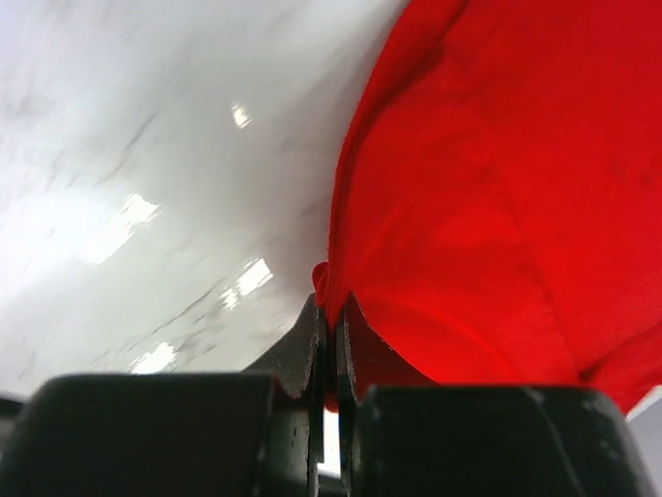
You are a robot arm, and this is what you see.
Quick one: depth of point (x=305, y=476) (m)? About 0.067 metres.
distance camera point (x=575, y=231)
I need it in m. About 0.213 metres.
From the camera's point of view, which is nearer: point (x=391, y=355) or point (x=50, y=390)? Point (x=50, y=390).
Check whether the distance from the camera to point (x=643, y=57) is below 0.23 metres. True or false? True.
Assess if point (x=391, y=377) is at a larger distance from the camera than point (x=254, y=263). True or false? False.
